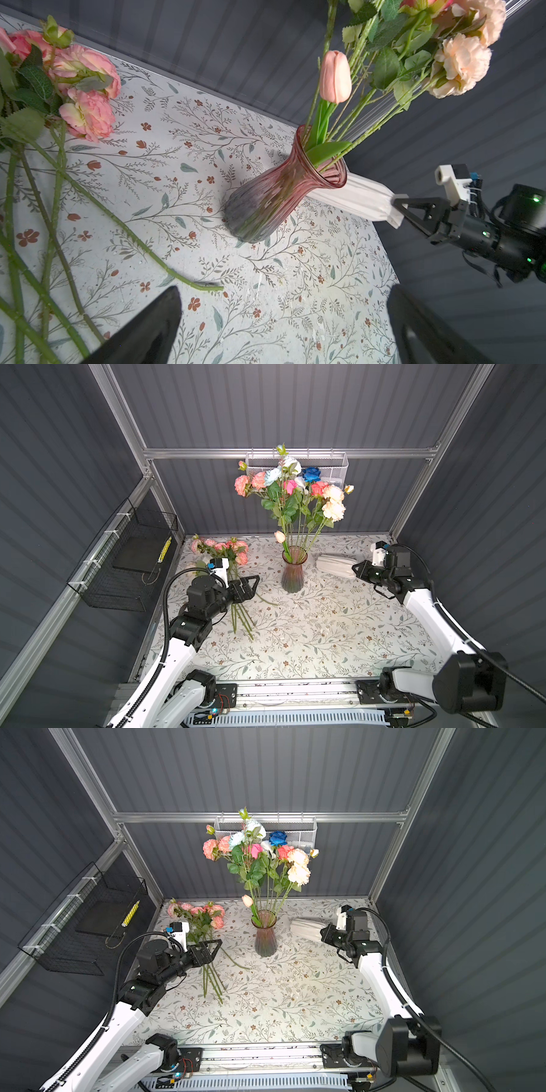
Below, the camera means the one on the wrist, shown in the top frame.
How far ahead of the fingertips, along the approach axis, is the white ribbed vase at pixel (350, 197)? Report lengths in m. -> roughly 0.301 meters
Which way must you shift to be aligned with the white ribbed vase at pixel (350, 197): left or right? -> right
